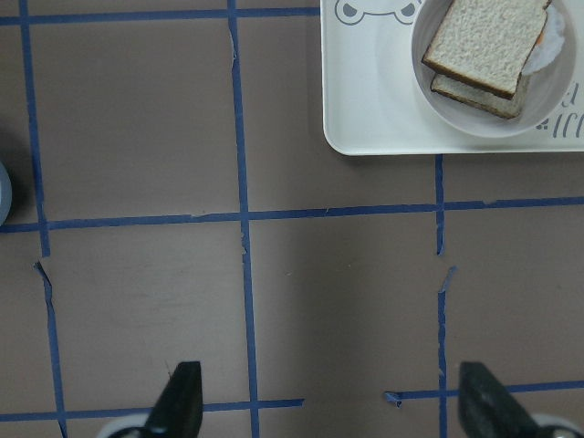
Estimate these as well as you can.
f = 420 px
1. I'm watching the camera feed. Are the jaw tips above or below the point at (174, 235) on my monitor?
below
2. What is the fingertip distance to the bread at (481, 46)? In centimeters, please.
approx. 44.6 centimeters
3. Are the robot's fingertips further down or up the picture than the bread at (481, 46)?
down
